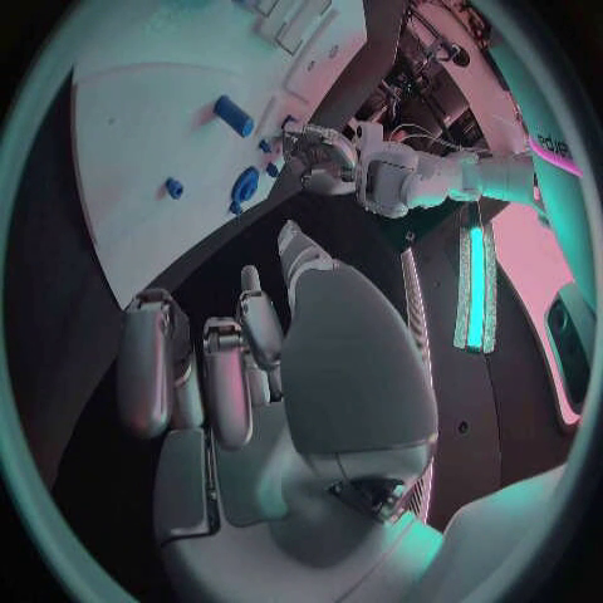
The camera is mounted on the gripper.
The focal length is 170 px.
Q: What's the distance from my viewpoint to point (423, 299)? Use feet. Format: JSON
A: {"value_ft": 5.6}
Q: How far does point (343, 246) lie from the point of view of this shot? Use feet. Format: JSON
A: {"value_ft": 4.9}
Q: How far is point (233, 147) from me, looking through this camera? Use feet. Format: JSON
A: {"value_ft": 0.6}
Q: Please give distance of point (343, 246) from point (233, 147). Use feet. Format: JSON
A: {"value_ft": 4.8}
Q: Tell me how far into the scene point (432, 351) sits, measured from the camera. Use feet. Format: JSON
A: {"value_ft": 4.4}
